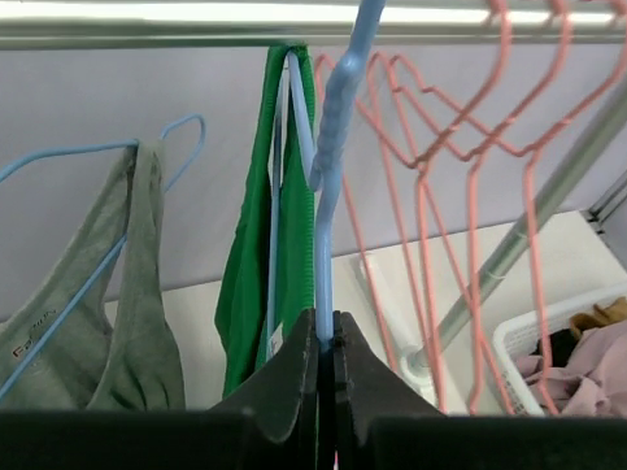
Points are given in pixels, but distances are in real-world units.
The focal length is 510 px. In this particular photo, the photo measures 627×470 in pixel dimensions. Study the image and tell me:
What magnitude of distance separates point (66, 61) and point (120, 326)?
202mm

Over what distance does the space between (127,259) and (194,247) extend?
27.6 cm

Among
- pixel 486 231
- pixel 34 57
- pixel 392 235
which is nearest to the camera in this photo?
pixel 34 57

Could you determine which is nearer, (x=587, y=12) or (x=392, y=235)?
(x=587, y=12)

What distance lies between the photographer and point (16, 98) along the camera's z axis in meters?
0.40

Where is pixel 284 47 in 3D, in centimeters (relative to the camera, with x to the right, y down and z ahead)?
(-1.1, -7.7, 21.0)

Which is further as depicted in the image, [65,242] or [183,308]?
[183,308]

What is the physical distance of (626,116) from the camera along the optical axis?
0.32m

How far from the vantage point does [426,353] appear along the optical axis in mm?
620

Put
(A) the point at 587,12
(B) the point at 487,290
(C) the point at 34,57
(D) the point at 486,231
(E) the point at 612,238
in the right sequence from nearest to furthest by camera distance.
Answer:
(A) the point at 587,12 → (C) the point at 34,57 → (B) the point at 487,290 → (D) the point at 486,231 → (E) the point at 612,238

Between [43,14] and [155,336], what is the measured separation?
295 mm

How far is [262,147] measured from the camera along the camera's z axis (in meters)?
0.23

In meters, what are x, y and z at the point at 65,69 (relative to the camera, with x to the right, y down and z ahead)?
(-0.188, -0.125, 0.395)

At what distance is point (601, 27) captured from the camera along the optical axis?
0.811ft

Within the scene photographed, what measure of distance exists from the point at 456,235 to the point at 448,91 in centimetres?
34.2

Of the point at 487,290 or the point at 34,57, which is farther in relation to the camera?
the point at 487,290

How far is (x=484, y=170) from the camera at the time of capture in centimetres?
73.2

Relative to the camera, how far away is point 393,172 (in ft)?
2.13

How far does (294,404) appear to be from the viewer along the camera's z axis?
0.256ft

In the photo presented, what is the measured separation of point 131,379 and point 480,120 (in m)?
0.49

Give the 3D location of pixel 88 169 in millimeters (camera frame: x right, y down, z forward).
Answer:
(-208, -61, 480)

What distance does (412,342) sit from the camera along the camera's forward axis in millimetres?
679

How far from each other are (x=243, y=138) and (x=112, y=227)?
20.9cm
